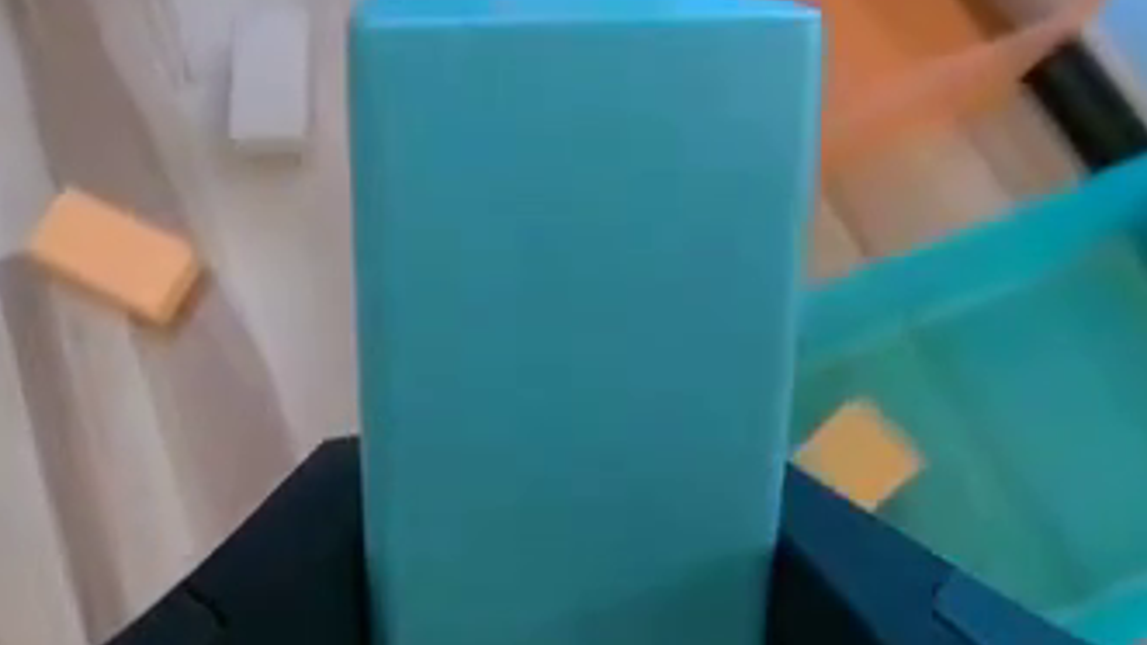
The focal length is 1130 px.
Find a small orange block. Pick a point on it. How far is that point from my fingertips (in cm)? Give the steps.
Where the fingertips would meet: at (537, 485), depth ≈ 10.9 cm
Small orange block: at (861, 449), depth ≈ 36.7 cm
Ahead = object depth - fingertip depth = 36.7 - 10.9 = 25.8 cm
Right of the fingertips ≈ 13.1 cm
Down from the fingertips ≈ 3.2 cm
Straight-line distance = sqrt(ahead^2 + right^2 + down^2) = sqrt(25.8^2 + 13.1^2 + 3.2^2) = 29.1 cm
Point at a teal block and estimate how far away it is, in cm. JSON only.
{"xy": [580, 327], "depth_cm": 7.5}
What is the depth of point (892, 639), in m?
0.067
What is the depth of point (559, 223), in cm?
7.2
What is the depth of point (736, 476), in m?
0.078
